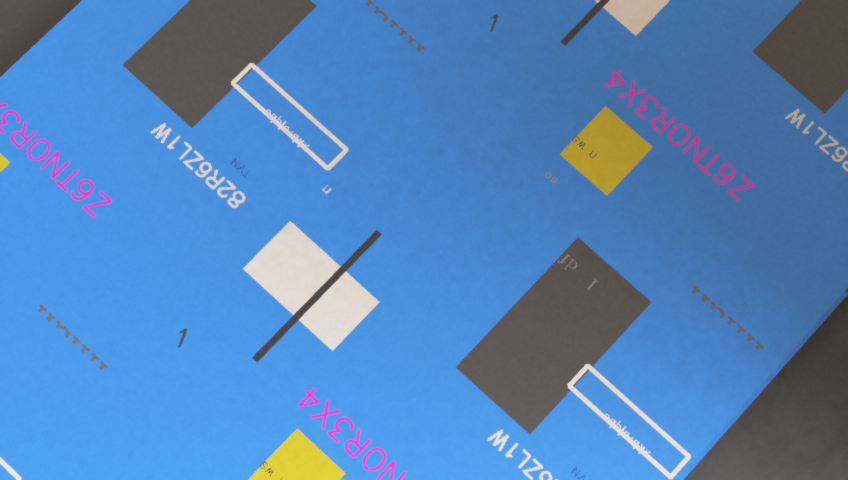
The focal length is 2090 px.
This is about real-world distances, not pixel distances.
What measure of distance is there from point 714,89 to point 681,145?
0.014 m

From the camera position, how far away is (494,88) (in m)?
0.428

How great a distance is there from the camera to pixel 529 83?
1.407 ft

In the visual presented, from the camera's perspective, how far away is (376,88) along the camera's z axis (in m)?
0.427

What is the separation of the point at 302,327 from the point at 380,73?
0.056 meters

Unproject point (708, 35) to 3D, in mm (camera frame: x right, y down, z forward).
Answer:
(59, -43, 434)

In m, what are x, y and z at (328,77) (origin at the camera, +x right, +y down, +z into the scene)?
(-0.020, -0.033, 0.427)

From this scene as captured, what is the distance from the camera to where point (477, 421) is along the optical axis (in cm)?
40.9

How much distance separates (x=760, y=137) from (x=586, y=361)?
0.060 metres

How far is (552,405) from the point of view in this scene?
0.411m

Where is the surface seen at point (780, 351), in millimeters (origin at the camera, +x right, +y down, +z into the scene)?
(71, 22, 416)

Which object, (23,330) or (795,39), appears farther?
(795,39)

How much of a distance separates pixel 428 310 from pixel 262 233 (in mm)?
37

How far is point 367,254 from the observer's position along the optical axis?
0.417 metres

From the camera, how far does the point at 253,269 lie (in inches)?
16.33

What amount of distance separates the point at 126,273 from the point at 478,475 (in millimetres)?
80

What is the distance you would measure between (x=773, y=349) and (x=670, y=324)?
0.069 feet

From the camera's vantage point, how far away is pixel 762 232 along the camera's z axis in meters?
0.423

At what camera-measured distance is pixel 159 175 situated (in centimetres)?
41.9
